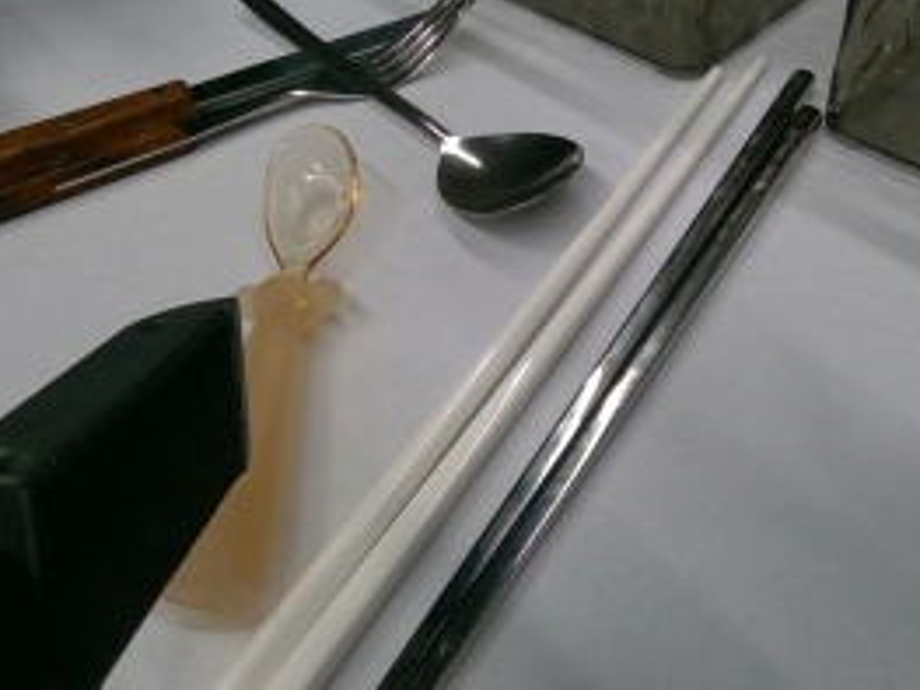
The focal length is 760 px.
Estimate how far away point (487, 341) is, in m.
0.179
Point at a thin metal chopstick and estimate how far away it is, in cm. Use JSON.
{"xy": [627, 366], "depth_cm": 16.8}
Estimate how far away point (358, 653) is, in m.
0.135
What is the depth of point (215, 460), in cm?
8.1
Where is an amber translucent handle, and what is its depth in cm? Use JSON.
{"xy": [222, 583], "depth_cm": 13.4}
